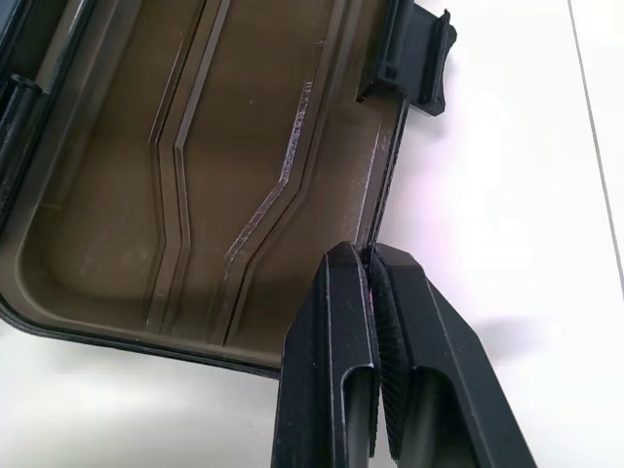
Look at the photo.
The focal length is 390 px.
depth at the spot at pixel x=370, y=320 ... 67 mm.
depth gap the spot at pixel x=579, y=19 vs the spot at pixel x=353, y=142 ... 67 mm.
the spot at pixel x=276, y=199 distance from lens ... 107 mm.
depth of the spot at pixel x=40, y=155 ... 101 mm.
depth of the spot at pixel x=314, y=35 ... 118 mm.
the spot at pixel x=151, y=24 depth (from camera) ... 114 mm.
